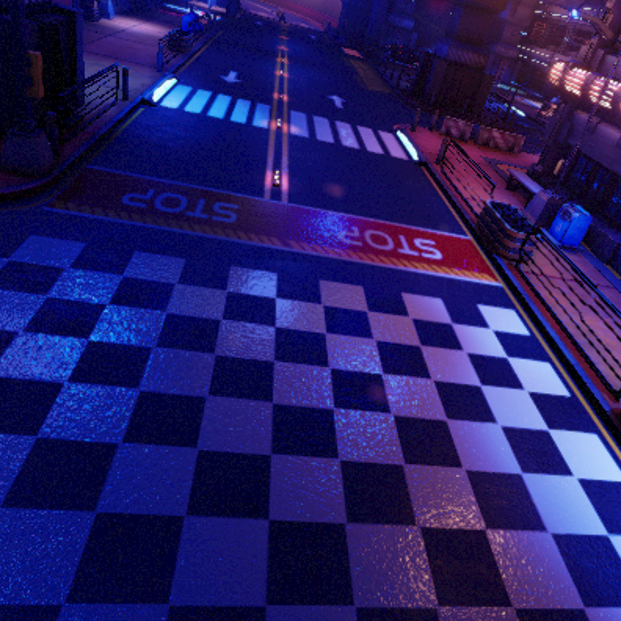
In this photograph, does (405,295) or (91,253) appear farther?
(405,295)

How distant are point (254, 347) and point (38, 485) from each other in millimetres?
3497

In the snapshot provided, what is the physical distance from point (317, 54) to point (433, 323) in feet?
123

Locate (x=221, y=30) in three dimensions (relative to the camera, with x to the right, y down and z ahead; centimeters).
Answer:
(-685, -2207, 3877)

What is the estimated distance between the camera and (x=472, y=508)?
21.6ft

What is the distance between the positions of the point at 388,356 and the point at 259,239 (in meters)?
4.39

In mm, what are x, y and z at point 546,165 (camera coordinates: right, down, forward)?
(9010, -5546, 18047)

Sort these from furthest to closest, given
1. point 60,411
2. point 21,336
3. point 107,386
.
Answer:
1. point 21,336
2. point 107,386
3. point 60,411

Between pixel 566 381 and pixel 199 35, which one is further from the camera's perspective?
pixel 199 35

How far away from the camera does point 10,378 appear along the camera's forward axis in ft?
22.8

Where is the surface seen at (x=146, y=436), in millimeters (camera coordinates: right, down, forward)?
(-2006, 1544, 6583)

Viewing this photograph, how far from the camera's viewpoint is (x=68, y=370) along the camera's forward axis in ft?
23.7

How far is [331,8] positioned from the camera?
64452 millimetres

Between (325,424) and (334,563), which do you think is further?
(325,424)

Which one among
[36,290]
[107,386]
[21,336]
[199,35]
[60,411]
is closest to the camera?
[60,411]

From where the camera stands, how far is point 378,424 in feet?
24.6

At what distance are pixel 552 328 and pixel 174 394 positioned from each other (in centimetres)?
788

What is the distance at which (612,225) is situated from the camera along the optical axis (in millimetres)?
15096

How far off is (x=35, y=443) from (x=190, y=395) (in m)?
1.86

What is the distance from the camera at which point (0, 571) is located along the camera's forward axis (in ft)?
16.7

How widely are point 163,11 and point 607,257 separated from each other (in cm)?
3988

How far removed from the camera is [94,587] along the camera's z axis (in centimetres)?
511

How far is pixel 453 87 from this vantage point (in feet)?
100
